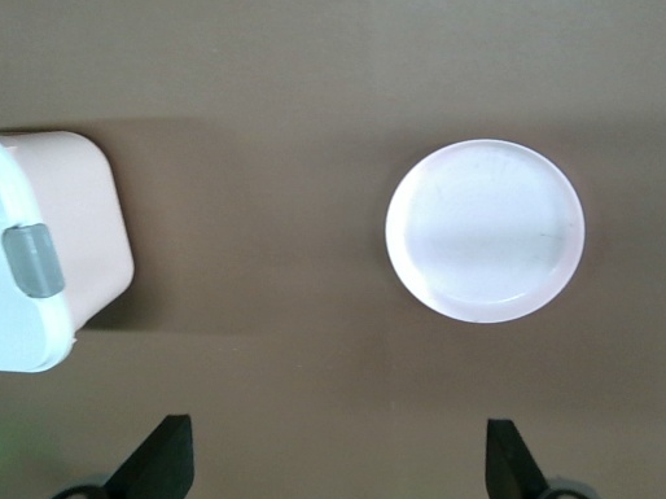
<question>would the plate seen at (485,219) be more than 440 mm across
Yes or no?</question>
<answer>No.</answer>
